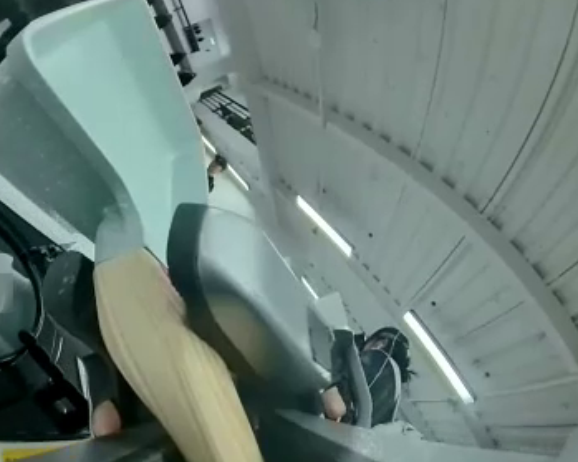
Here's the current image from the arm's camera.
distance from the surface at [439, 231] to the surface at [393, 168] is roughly 0.72 meters
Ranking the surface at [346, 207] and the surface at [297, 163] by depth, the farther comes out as the surface at [297, 163].
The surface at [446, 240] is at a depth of 2.26 meters.
